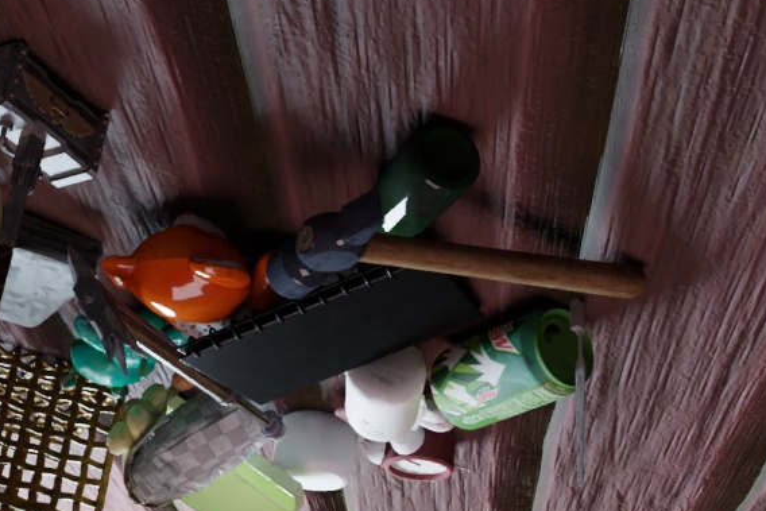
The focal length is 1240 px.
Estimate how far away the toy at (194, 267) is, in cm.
105.5
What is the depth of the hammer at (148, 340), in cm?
112.2
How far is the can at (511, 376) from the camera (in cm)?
114.9
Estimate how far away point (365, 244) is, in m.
0.93
